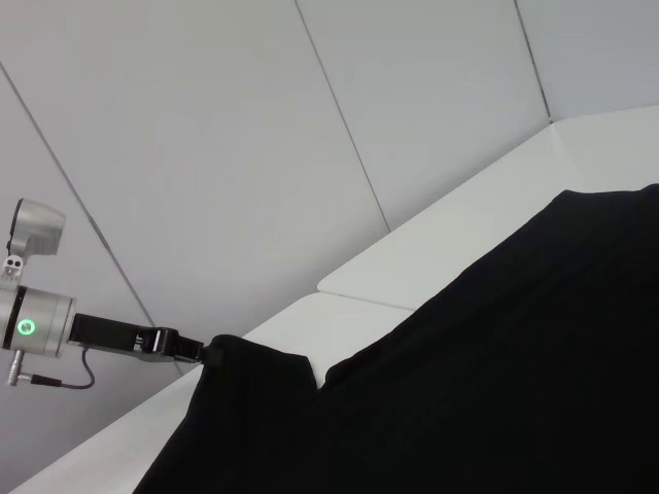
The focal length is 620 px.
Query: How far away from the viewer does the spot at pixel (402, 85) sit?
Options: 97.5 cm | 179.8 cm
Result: 97.5 cm
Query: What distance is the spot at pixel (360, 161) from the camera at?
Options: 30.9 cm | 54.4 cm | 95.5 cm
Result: 95.5 cm
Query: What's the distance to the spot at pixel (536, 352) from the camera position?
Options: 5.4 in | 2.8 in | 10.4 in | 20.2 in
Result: 20.2 in
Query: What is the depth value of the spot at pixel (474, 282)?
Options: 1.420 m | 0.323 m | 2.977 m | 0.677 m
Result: 0.677 m
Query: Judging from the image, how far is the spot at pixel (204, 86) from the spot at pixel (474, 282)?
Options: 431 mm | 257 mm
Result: 431 mm
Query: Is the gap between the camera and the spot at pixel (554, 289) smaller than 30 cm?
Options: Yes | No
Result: No
